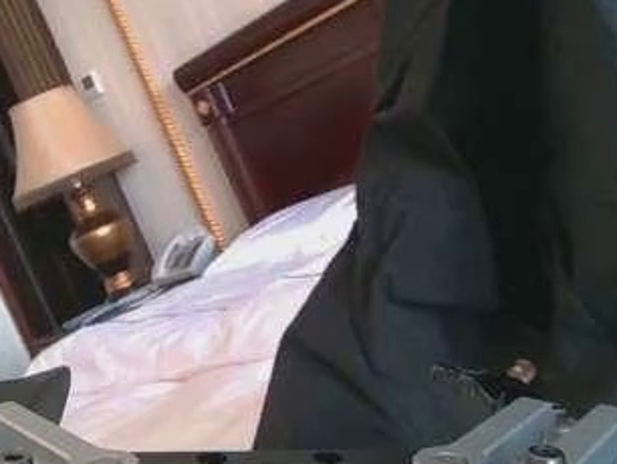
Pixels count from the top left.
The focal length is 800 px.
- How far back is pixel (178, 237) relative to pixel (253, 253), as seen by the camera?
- 0.61 m
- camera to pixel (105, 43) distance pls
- 2.65 m
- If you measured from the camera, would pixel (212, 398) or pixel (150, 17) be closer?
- pixel (212, 398)
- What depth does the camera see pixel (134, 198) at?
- 2.86 m
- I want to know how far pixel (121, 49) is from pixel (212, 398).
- 1.92 m
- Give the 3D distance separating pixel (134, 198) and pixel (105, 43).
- 0.57 m
